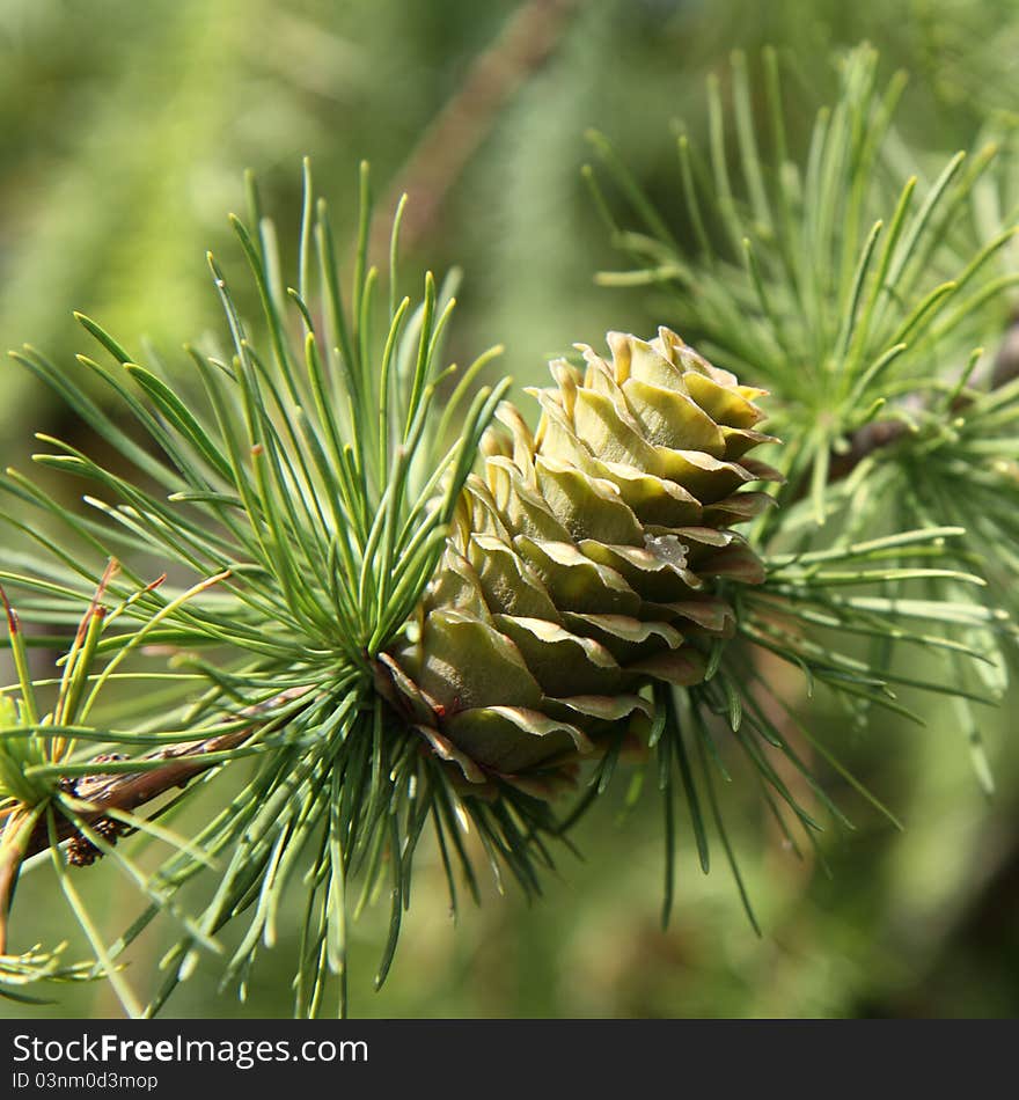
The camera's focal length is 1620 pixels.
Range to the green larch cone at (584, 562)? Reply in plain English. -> 3.9 inches.
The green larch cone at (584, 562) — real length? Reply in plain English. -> That's around 1.2 inches.
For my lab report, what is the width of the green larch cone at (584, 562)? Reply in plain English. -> I'd say 0.7 inches.
